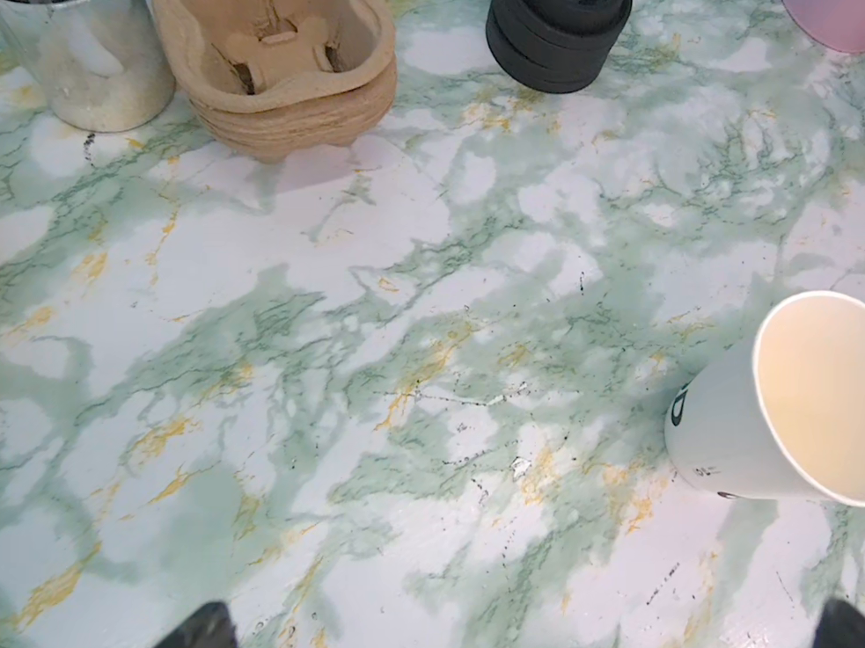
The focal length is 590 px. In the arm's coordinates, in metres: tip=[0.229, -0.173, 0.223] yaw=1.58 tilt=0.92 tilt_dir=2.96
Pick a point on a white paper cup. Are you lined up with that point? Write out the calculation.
White paper cup: at (804, 416)
Where the gripper would land if lowered straight down: (405, 601)
Error right in the image ≈ 0.208 m
Error up in the image ≈ 0.085 m
Image right, in the arm's axes = (cos(yaw), sin(yaw)) = (cos(1.58), sin(1.58)) = (-0.009, 1.000)
Image up, in the arm's axes = (-sin(yaw), cos(yaw)) = (-1.000, -0.009)
Move = error right × image right + error up × image up = 0.208 × (-0.009, 1.000) + 0.085 × (-1.000, -0.009) = (-0.087, 0.207) m
New position = tip + move = (0.229, -0.173) + (-0.087, 0.207) = (0.142, 0.034) m
Distance to move = √((-0.087)² + 0.207²) = 0.225 m
Lined up (within 0.02 m)? 0.225 ≥ 0.02, so no
